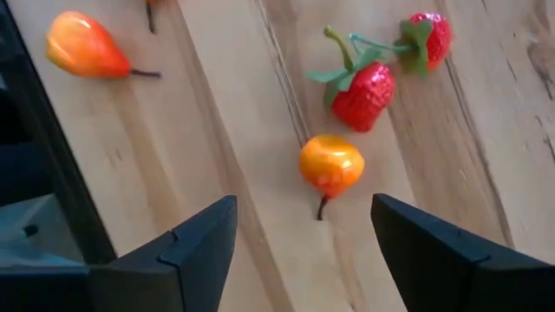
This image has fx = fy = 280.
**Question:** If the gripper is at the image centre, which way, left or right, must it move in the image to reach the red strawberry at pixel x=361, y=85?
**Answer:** Right

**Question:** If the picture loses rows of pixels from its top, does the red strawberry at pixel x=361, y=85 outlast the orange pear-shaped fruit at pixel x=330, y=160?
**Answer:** No

